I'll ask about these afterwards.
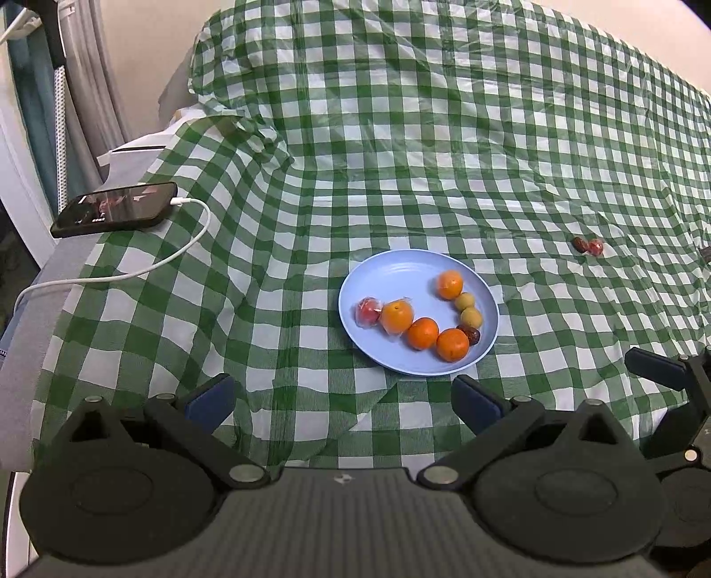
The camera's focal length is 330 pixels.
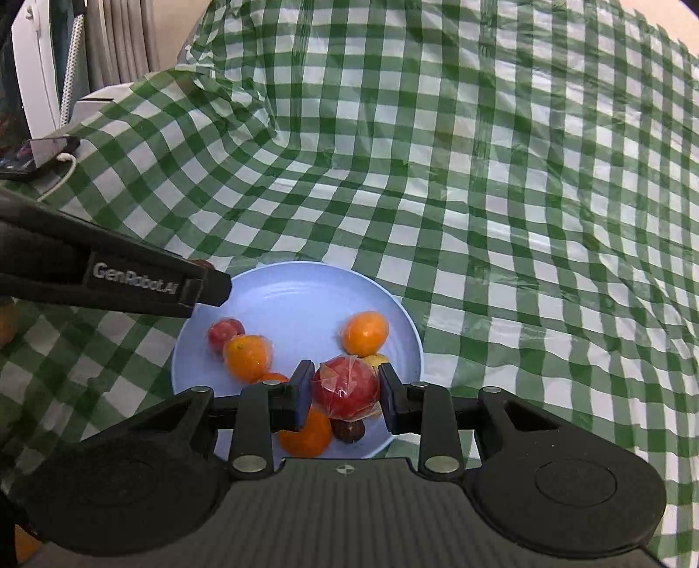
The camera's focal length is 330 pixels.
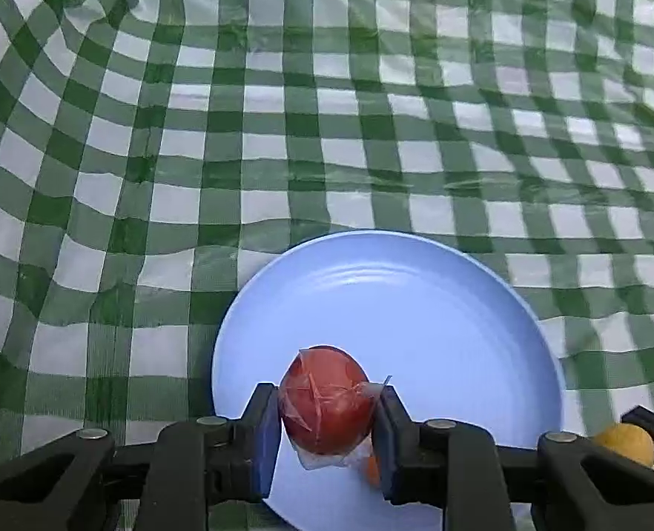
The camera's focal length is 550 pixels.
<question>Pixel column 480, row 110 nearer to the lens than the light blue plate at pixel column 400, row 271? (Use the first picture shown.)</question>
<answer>no</answer>
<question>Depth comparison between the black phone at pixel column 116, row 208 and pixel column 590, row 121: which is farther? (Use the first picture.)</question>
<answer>pixel column 590, row 121</answer>
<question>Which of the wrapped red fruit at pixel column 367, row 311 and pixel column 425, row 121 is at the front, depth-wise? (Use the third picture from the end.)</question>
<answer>wrapped red fruit at pixel column 367, row 311</answer>
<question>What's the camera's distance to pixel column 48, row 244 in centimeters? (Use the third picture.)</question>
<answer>30.5</answer>
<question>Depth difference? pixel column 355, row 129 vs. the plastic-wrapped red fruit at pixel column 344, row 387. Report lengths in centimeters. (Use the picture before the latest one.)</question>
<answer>34.1</answer>
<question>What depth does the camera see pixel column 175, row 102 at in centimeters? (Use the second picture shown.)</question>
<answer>35.6</answer>
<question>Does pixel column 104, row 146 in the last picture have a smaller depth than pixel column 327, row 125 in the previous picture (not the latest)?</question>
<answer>yes</answer>
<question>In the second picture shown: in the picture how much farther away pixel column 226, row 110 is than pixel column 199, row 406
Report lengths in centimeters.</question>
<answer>33.9</answer>
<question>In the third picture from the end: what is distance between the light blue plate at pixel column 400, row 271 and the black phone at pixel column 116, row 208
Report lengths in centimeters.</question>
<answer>37.4</answer>
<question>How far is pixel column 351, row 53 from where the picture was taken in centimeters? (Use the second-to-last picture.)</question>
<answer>42.5</answer>
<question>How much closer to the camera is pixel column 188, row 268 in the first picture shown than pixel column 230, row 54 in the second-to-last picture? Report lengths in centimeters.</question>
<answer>13.9</answer>
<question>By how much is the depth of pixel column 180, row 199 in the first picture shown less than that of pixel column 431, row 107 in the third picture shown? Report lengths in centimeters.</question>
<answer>15.7</answer>
